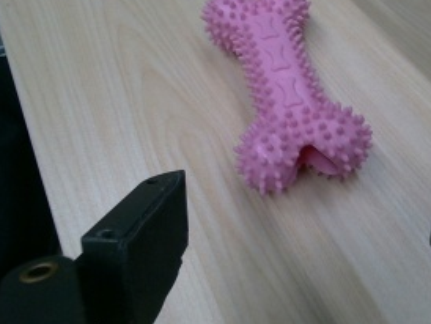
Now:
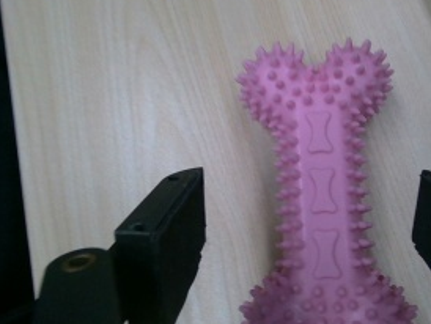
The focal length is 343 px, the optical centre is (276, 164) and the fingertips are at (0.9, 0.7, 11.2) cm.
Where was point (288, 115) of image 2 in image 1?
[242, 23]
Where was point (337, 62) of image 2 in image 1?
out of view
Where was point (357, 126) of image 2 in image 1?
[292, 21]
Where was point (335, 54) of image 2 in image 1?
out of view
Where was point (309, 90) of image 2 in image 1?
[253, 6]
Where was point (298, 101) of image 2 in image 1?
[247, 13]
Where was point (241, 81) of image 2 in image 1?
[204, 14]
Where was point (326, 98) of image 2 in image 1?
[266, 9]
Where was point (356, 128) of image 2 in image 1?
[291, 22]
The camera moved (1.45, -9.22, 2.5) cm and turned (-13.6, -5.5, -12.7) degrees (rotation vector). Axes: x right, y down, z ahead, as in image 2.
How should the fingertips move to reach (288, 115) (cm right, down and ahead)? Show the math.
Same point in image 1: (242, 23)
Lens distortion: small
With the camera's turn undone = (242, 23) rotated by (13.6, 5.5, 12.7) degrees = (319, -85)
Disparity in y = -85 - 115 = -200 px
Pixels from centre = -85 - 164 = -249 px
Depth = (focal length · move down - pixels from centre · move ahead) / disparity = (343 · (-9.22) - (-249) · 2.5) / (-200) = (-3162.46 - (-622.5)) / (-200) = -2539.96 / (-200) = 12.7 cm
Right of the camera = (x - centre x) · depth / focal length = (288 - 276) · 12.7 / 343 = 0.4 cm
Down from the camera = (y - centre y) · depth / focal length = (115 - 164) · 12.7 / 343 = -1.8 cm
Offset = (right, down, depth) - fingertips = (0.4, -1.8, 12.7) - (0.9, 0.7, 11.2) = (-0.5, -2.5, 1.5) cm
Would the fingertips close on that exact spot? no
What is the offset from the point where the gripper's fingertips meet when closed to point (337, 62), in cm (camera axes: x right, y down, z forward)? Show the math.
Same point in image 1: out of view, so can't triangulate
Depth ≈ 12.7 cm
Right of the camera = (x - centre x) · depth / focal length = (337 - 276) · 12.7 / 343 = 2.3 cm
Down from the camera = (y - centre y) · depth / focal length = (62 - 164) · 12.7 / 343 = -3.8 cm
Offset = (right, down, depth) - fingertips = (2.3, -3.8, 12.7) - (0.9, 0.7, 11.2) = (1.4, -4.5, 1.5) cm
Would the fingertips close on that exact spot? no
